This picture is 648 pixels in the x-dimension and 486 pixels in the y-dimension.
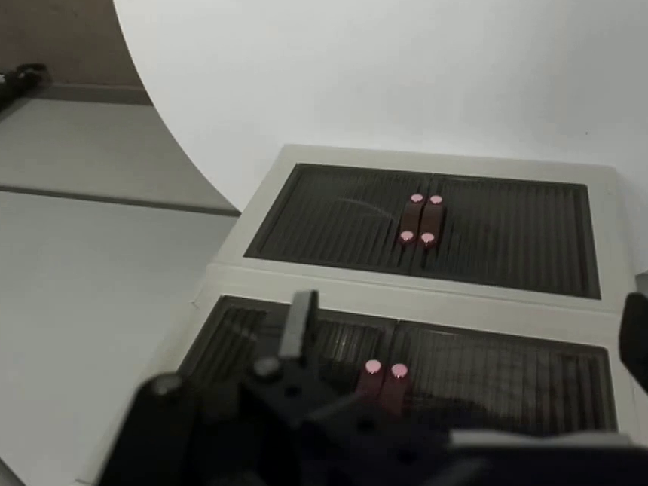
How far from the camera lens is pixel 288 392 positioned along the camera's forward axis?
0.357 ft

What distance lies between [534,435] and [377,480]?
0.414m

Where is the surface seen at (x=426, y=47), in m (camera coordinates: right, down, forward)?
(0.128, -0.243, 0.682)

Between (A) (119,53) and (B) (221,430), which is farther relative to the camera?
(A) (119,53)

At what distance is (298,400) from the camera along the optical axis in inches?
4.17

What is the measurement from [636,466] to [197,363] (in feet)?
1.630

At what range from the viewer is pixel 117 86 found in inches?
71.87

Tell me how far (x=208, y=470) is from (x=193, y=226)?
112.0 cm

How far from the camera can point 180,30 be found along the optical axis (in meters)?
0.774

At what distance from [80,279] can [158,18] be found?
1.857 ft

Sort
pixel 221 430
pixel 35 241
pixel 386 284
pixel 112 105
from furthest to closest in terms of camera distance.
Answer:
pixel 112 105
pixel 35 241
pixel 386 284
pixel 221 430

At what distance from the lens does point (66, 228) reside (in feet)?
4.121

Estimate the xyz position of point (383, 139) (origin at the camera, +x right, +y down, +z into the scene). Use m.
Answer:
(0.085, -0.149, 0.790)

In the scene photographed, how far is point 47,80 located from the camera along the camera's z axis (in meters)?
1.893

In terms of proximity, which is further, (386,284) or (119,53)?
(119,53)

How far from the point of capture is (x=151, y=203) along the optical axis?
129.7 cm

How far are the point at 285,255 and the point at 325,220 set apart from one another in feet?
0.259

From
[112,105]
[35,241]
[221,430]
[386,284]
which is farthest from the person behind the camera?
[112,105]

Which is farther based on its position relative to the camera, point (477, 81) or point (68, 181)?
point (68, 181)

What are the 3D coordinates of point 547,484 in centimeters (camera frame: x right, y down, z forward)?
(3.5, 3.8, 8.4)

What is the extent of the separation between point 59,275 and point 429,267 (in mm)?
829

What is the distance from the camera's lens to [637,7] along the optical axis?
57.7cm

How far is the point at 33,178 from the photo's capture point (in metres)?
1.450
